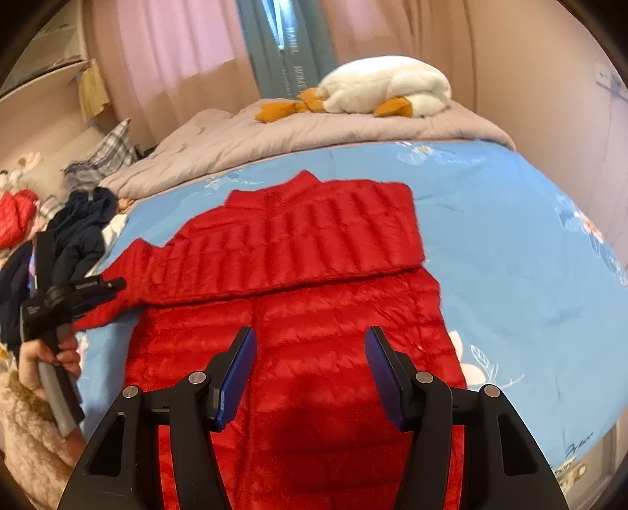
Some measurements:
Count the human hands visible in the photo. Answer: One
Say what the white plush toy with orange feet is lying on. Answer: The folded beige-pink duvet
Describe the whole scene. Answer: A red quilted jacket is spread out on a bed with a blue floral sheet, and a white plush toy with orange feet lies on a folded beige-pink duvet behind it. Other clothes and a plaid pillow are piled on the left, with pink and blue-green curtains at the back. A hand in a fuzzy sleeve holds a black gripper near the jacket's sleeve, and another gripper's black jaws are at the bottom edge.
Range to point [401, 249]? Answer in cm. Tell me briefly. Answer: Estimated at 25.9 cm.
What's the distance from my viewpoint to the plush goose at pixel [389, 88]? Answer in cm. Tell me briefly. Answer: Looks like 57.5 cm.
Nearer to camera: the rumpled grey duvet at pixel [243, 137], or the bed at pixel [510, 243]? Answer in a sentence. Answer: The bed is nearer the lens.
